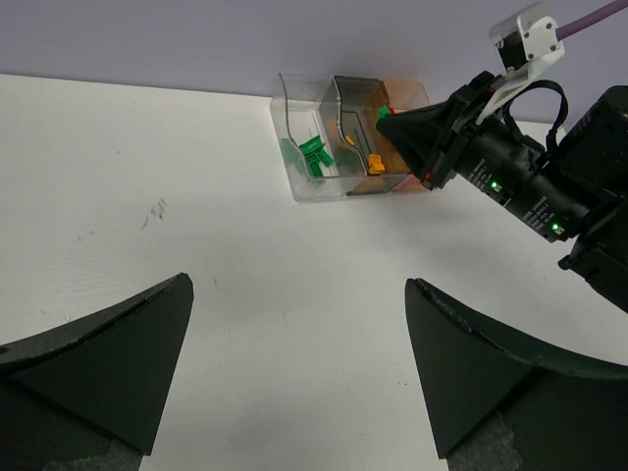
Input: Report the depth value at the surface at (170, 209).
Output: 17.3 inches.
Input: Checking: how far is the surface at (348, 390) from my camera right now?
Output: 17.3 inches.
Input: Can you tell how far the surface at (586, 314) is from the camera?
Output: 25.3 inches.
Input: What depth does the camera see the surface at (555, 159) at?
Output: 11.4 inches.
Input: The surface at (586, 314) and the surface at (207, 444): distance?
Output: 24.8 inches.
Input: Has the surface at (216, 144) got more than 30 inches of space between it and the camera?
Output: No.
